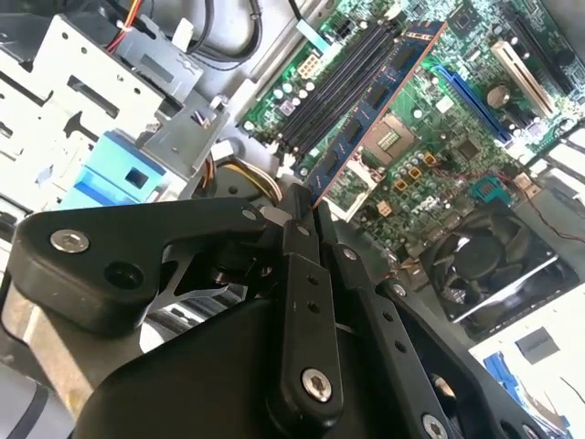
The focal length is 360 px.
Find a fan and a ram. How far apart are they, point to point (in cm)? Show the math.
Fan: at (483, 257), depth ≈ 30.2 cm
Ram: at (371, 106), depth ≈ 15.3 cm
Gap in the image plane ≈ 15.1 cm
Depth gap = 30.2 − 15.3 = 14.9 cm
Total distance = √(gap in the image plane² + depth gap²) = √(15.1² + 14.9²) = 21.2 cm
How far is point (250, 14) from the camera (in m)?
0.303
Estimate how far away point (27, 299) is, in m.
0.065
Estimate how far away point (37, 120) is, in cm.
20.1
